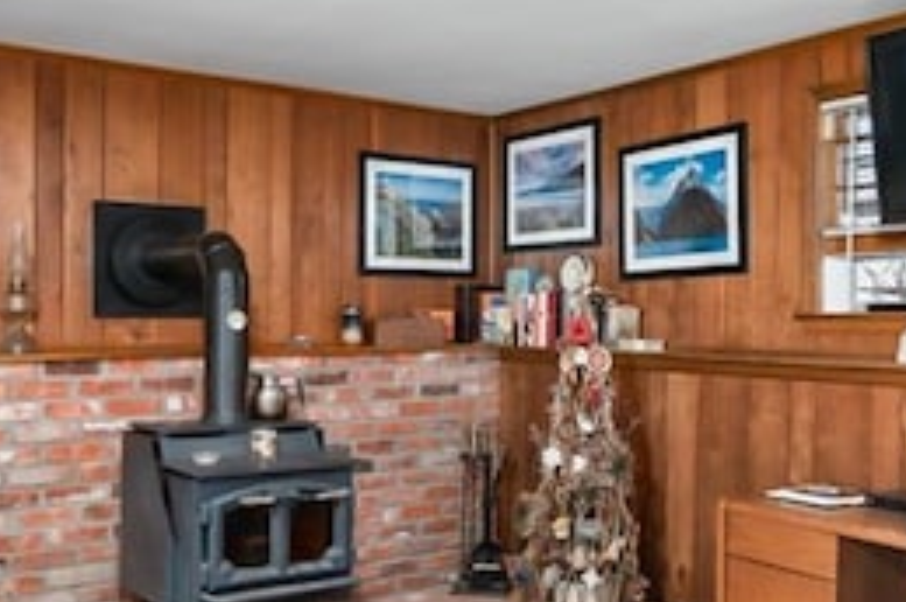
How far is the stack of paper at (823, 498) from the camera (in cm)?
338.9
